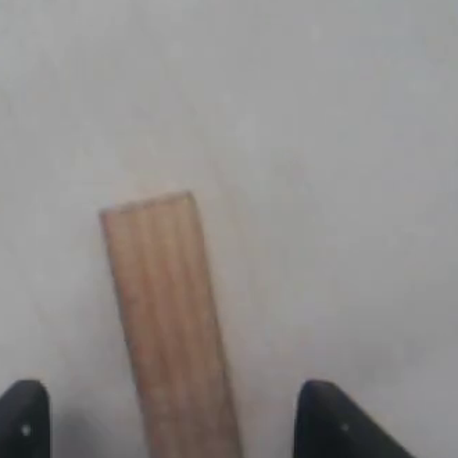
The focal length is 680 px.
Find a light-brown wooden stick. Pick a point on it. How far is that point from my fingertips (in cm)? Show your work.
Where the fingertips would meet: at (176, 433), depth ≈ 12.0 cm
Light-brown wooden stick: at (156, 238), depth ≈ 13.0 cm
Ahead = object depth − fingertip depth = 13.0 − 12.0 = 1.0 cm
Right of the fingertips ≈ -0.4 cm
Down from the fingertips ≈ -3.5 cm
Distance = √(ahead² + right² + down²) = √(1.0² + (-0.4)² + (-3.5)²) = 3.7 cm
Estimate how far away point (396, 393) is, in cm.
14.1
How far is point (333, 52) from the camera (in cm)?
12.5
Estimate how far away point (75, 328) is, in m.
0.134
